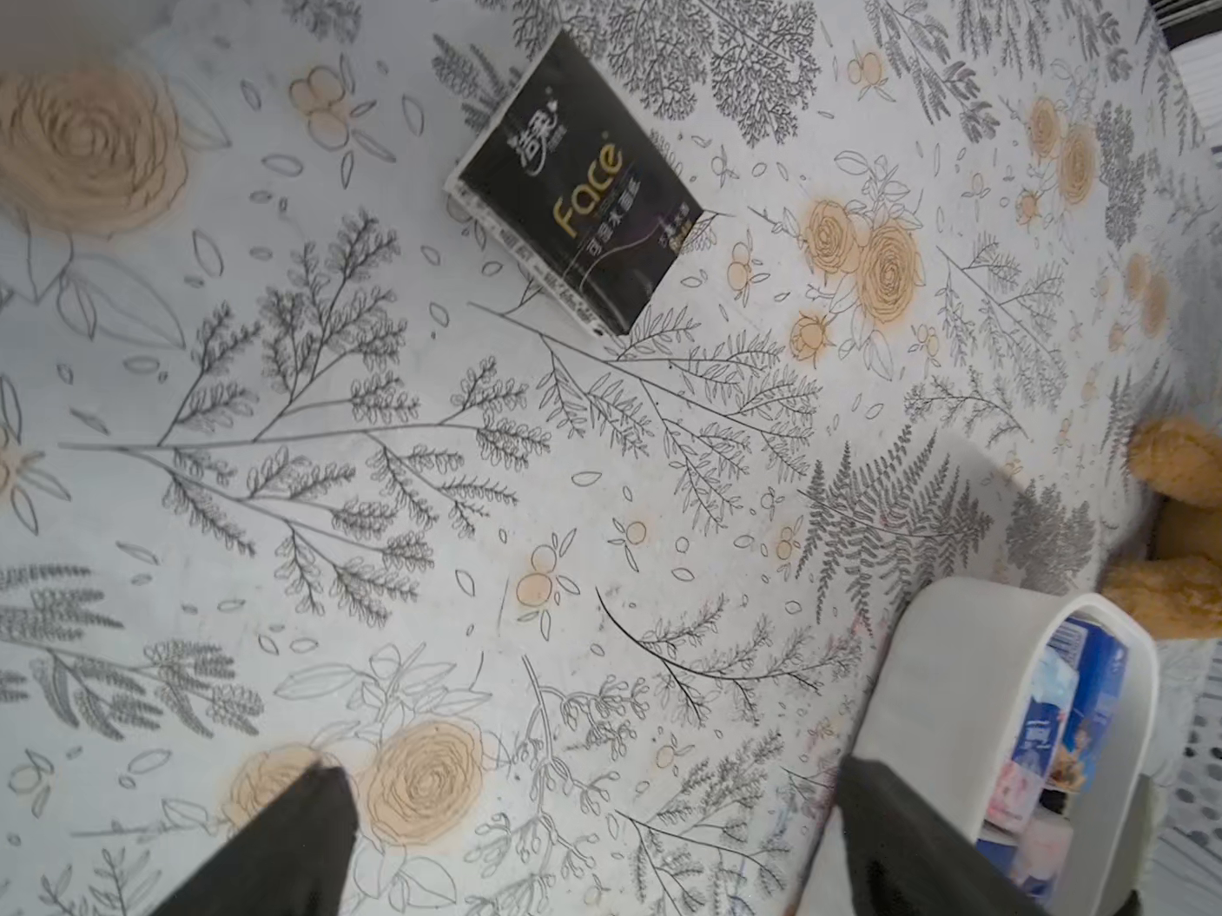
The black packet lies at roughly six inches from the camera.
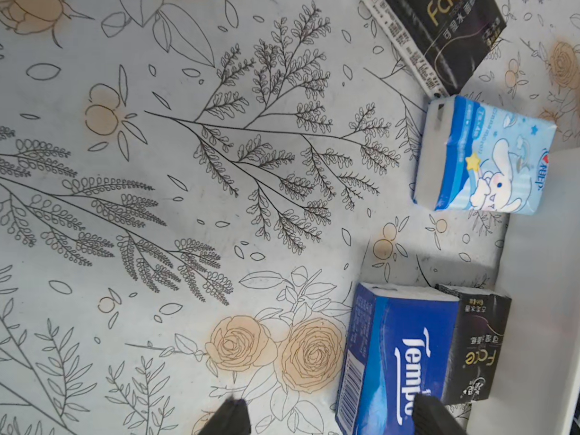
The light blue cartoon packet lies at roughly six inches from the camera.
